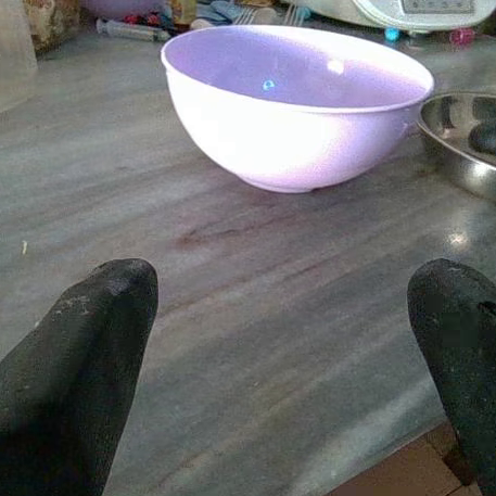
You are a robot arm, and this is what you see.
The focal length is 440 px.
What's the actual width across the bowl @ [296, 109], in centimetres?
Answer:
11 centimetres
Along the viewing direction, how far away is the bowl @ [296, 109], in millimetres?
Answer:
174 millimetres
